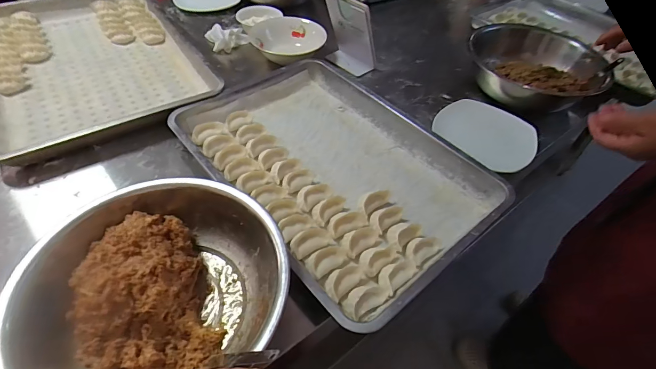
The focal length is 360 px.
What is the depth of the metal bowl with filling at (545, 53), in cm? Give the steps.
Endpoints: (472, 59), (613, 73)
Physical size ≈ 30.7 cm
Size in pixels = √((613 - 472)² + (73 - 59)²) = 142 px
Depth = focal length × physical size / size in pixels = 360 × 30.7 / 142 = 77.8 cm
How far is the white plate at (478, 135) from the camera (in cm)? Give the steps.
Endpoints: (445, 106), (530, 163)
Physical size ≈ 18.9 cm
Size in pixels = √((530 - 445)² + (163 - 106)²) = 102 px
Depth = focal length × physical size / size in pixels = 360 × 18.9 / 102 = 66.7 cm
